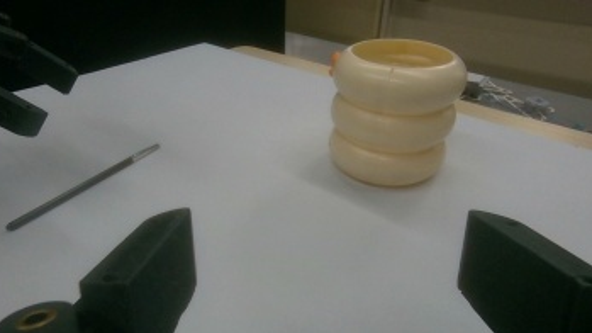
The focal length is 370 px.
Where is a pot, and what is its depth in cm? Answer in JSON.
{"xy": [396, 109], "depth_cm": 26.9}
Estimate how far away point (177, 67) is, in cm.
55.5
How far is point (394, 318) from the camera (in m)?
0.215
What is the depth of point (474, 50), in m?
1.504
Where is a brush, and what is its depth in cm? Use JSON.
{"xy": [82, 187], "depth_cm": 31.4}
